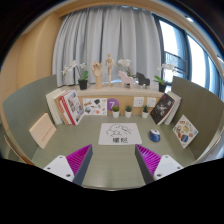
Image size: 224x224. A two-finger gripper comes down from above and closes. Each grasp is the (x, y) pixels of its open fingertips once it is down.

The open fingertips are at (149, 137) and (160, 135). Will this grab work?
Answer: Yes

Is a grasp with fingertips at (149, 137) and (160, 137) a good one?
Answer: Yes

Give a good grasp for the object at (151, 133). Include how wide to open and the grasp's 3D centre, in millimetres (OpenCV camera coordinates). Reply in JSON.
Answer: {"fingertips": [[148, 135], [160, 136]], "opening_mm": 90, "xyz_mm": [274, 159, 501]}

